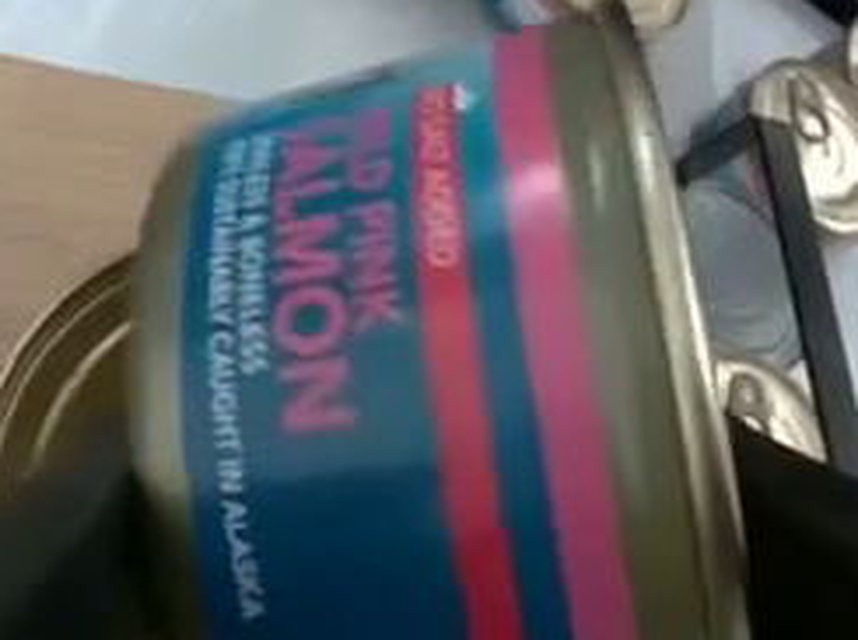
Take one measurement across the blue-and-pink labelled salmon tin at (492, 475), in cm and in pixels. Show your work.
Real size ~ 4.4 cm
Endpoints: (155, 529), (725, 439)
Size in the image = sqrt((725 - 155)**2 + (529 - 439)**2) = 577 px
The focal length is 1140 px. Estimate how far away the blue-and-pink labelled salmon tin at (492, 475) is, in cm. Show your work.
Distance from the camera = focal length * real size / size in the image = 1140 * 4.4 / 577 = 8.7 cm
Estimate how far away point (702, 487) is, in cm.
7.8
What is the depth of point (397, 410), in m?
0.083
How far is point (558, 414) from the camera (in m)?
0.080
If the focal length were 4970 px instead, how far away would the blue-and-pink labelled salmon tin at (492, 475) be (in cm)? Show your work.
Distance from the camera = focal length * real size / size in the image = 4970 * 4.4 / 577 = 37.9 cm
